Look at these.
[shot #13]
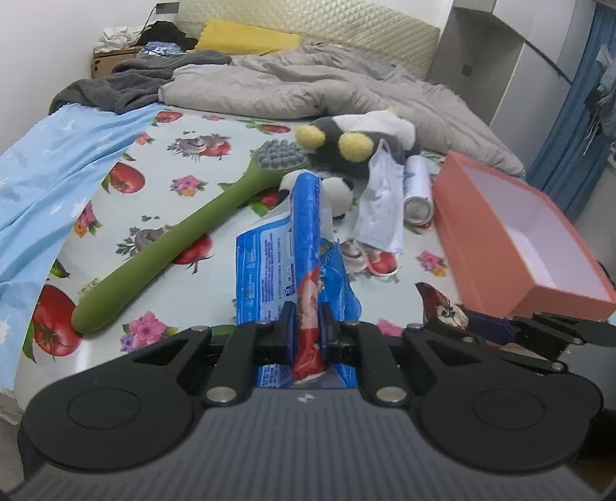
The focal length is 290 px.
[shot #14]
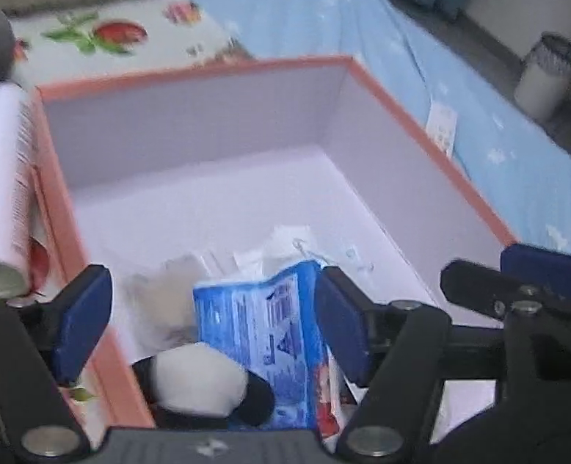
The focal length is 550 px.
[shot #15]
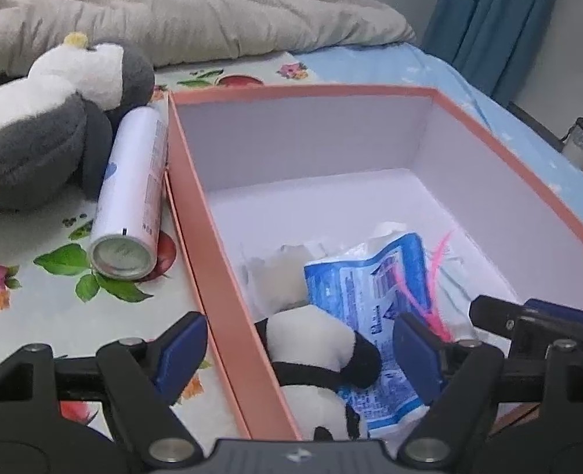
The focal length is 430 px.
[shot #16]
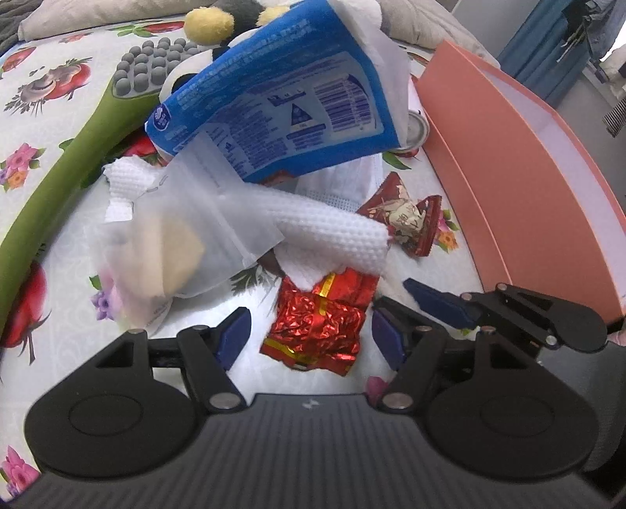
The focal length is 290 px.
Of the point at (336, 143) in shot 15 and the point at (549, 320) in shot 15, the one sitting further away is the point at (336, 143) in shot 15.
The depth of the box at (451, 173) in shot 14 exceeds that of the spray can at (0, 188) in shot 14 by 69 millimetres.
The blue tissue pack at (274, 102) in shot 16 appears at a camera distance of 151 millimetres.
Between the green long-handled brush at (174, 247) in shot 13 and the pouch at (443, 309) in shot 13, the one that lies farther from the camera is the green long-handled brush.
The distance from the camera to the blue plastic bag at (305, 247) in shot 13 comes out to 143 millimetres.
